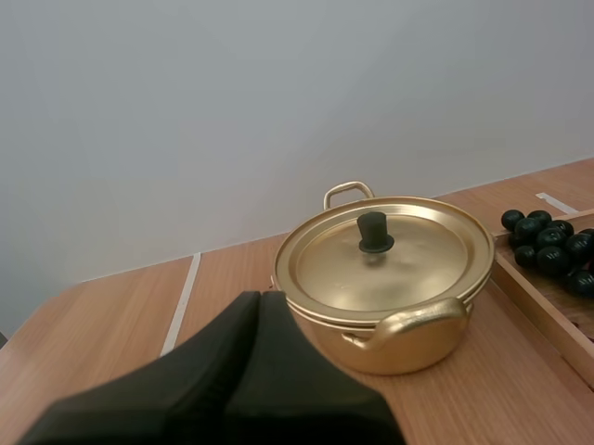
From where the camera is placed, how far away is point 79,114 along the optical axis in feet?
1.359

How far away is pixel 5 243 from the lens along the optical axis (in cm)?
48.4

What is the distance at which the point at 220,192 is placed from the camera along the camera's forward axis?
1.557ft

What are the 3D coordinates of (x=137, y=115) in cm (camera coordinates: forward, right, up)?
(42.1, -19.4, 12.5)

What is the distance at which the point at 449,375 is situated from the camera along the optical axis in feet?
0.850

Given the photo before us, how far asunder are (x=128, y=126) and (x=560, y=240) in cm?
45.5

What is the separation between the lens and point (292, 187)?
0.481 metres

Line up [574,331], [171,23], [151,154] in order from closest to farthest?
[574,331]
[171,23]
[151,154]

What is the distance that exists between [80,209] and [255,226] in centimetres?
23.0

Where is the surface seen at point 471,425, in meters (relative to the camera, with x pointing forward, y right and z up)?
(0.224, 0.106, -0.129)

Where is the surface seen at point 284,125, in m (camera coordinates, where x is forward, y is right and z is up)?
(0.441, -0.023, 0.117)

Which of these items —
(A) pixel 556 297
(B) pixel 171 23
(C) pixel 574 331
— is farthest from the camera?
(B) pixel 171 23

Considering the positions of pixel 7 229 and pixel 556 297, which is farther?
pixel 7 229

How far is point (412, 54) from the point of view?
41.6cm

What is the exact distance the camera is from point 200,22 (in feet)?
1.251

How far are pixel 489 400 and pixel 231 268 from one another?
12.39 inches

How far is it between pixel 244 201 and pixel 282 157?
8.0cm

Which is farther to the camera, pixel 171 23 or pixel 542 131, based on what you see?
pixel 542 131

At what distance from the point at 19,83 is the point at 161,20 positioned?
17.5cm

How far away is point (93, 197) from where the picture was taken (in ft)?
1.518

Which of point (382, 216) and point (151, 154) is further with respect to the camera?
point (151, 154)

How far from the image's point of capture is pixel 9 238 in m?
0.480

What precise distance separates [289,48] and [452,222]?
0.850ft
